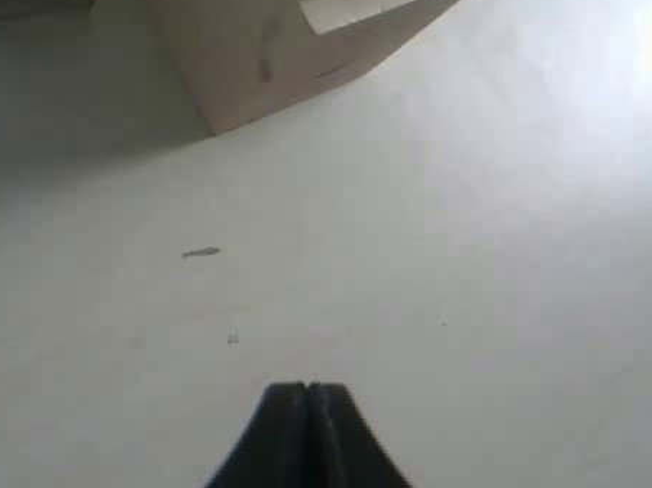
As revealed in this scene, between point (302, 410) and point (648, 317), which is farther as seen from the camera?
point (648, 317)

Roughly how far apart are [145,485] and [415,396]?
10.7 cm

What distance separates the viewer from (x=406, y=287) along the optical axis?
28.6cm

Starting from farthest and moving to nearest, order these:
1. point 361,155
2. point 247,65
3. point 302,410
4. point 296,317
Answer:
1. point 361,155
2. point 296,317
3. point 247,65
4. point 302,410

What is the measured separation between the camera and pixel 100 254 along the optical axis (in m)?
0.23

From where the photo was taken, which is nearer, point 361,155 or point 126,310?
point 126,310

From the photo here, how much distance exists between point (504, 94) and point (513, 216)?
0.06 metres

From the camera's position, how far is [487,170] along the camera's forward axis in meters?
0.32

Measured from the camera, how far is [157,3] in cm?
24.8

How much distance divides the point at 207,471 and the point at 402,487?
160 mm

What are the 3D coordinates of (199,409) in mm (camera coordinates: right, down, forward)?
(-42, 55, 235)

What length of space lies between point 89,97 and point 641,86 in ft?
0.95

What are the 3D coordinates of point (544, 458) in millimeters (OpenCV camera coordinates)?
(90, 89, 300)

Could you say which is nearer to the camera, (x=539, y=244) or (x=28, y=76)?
(x=28, y=76)

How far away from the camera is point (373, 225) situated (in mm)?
284

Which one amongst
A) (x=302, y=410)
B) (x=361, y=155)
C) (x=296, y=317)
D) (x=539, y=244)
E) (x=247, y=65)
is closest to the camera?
(x=302, y=410)

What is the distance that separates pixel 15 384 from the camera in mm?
209

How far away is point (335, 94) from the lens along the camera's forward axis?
288mm

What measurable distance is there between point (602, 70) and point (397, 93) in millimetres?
133

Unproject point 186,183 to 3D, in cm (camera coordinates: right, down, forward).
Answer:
(-4.9, -2.1, 24.9)

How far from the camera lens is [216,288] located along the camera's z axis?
0.808 ft

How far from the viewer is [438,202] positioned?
303mm

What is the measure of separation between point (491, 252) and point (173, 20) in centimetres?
16.2
